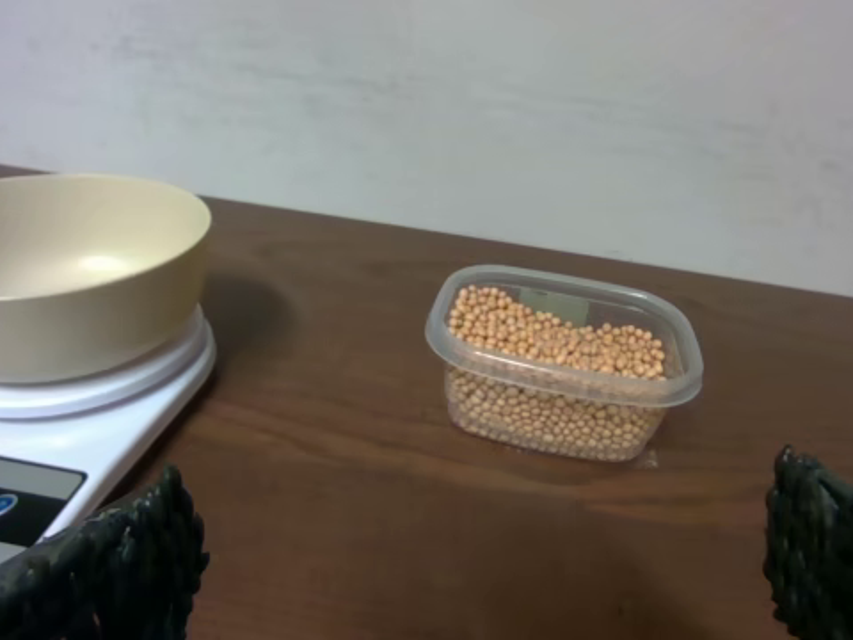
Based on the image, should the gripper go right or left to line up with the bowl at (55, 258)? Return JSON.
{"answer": "left"}
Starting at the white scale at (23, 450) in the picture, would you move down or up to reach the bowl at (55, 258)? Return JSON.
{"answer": "up"}
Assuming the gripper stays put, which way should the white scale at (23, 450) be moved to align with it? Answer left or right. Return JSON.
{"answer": "right"}
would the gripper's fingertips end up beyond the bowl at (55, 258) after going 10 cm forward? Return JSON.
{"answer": false}
